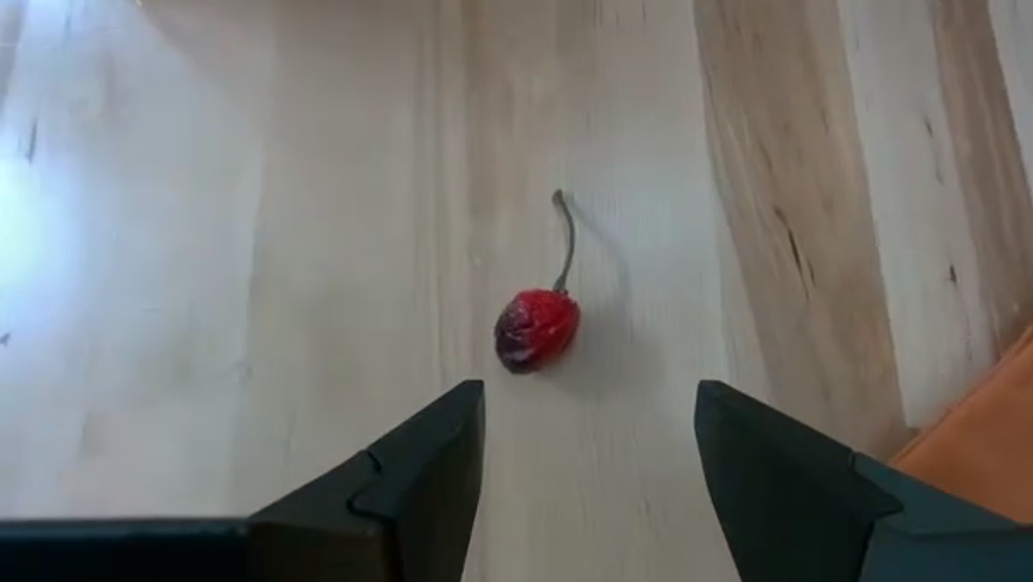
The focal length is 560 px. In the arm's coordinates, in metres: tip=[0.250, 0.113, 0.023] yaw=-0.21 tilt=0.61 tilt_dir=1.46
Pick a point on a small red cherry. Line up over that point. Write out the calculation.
Small red cherry: at (537, 329)
Going straight down, the gripper lands at: (600, 421)
Offset right in the image ≈ -0.015 m
Offset up in the image ≈ 0.020 m
Image right, in the arm's axes = (cos(yaw), sin(yaw)) = (cos(-0.21), sin(-0.21)) = (0.978, -0.208)
Image up, in the arm's axes = (-sin(yaw), cos(yaw)) = (0.208, 0.978)
Move = offset right × image right + offset up × image up = -0.015 × (0.978, -0.208) + 0.020 × (0.208, 0.978) = (-0.011, 0.023) m
New position = tip + move = (0.250, 0.113) + (-0.011, 0.023) = (0.239, 0.136) m
Length of the move = √((-0.011)² + 0.023²) = 0.025 m
Lined up before the move (within 0.02 m)? 0.025 ≥ 0.02, so no
